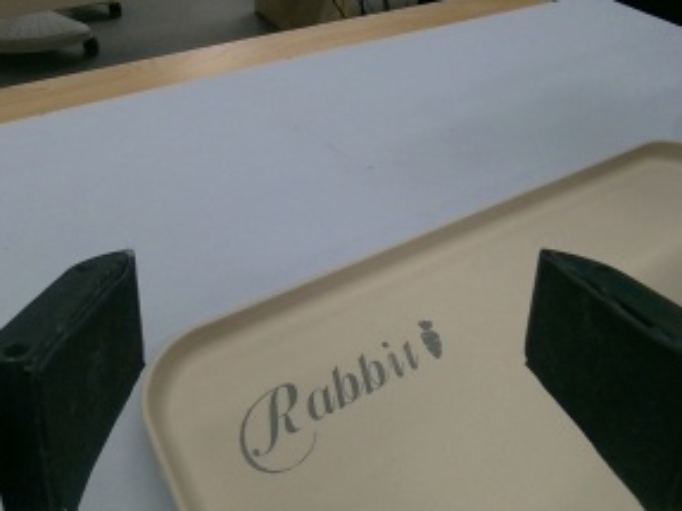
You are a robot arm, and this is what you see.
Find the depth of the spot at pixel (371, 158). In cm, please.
33.9 centimetres
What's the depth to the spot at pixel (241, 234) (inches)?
10.9 inches
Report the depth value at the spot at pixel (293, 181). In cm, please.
31.3 centimetres
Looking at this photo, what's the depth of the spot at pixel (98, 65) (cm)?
153.9 centimetres
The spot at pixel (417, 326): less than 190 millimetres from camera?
nope
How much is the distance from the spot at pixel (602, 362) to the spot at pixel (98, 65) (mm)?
1772 millimetres
